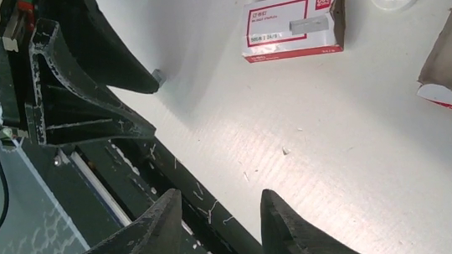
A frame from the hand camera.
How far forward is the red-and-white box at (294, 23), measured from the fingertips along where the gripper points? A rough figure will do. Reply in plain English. Estimated 125 millimeters.
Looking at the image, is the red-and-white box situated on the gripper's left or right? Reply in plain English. Pretty sure it's right.
